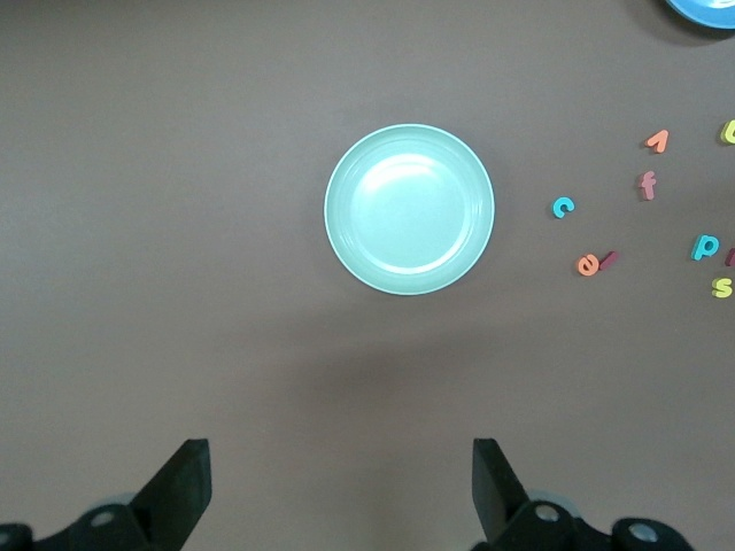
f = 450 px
(1) Where along the depth axis is pixel (353, 514), counting from the camera?
Solution: 60.6 cm.
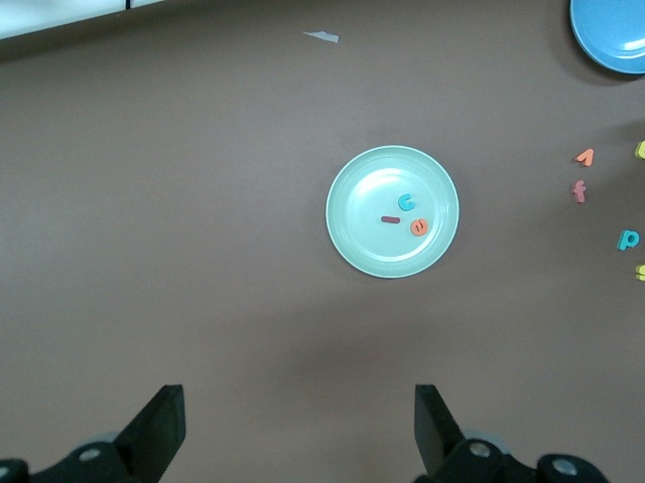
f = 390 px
(2) Where along the depth axis is pixel (379, 223), counting from the camera?
Solution: 59.7 cm.
